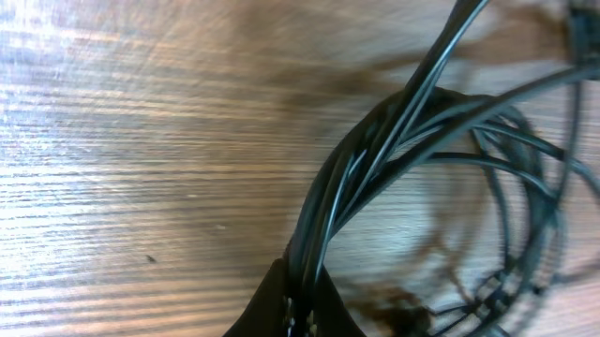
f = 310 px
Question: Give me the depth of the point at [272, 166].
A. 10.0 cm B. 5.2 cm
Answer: A. 10.0 cm

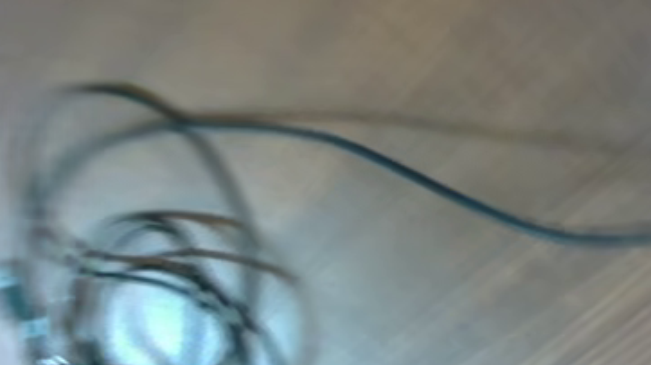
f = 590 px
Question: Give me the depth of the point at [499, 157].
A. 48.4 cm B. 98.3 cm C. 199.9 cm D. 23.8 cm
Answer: D. 23.8 cm

